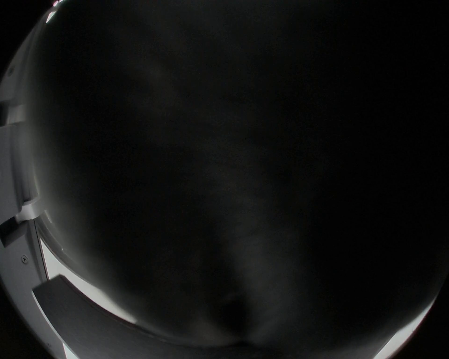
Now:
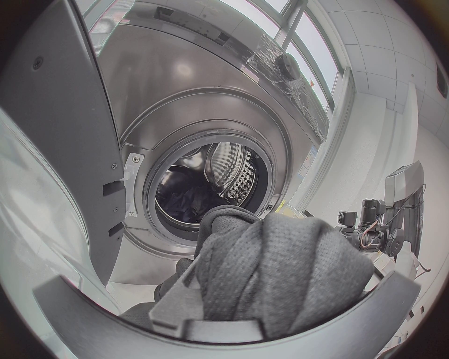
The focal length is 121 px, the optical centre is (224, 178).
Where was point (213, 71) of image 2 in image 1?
out of view
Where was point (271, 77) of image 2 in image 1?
out of view
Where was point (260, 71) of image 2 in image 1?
out of view
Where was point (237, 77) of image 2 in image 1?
out of view
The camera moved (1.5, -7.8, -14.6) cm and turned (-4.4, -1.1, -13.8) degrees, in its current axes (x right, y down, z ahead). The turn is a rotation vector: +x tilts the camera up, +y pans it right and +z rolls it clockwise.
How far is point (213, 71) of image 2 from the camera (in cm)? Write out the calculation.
In image 1: out of view, so can't triangulate
Estimated depth ≈ 14.2 cm
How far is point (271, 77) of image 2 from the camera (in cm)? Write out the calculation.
In image 1: out of view, so can't triangulate
Estimated depth ≈ 17.0 cm
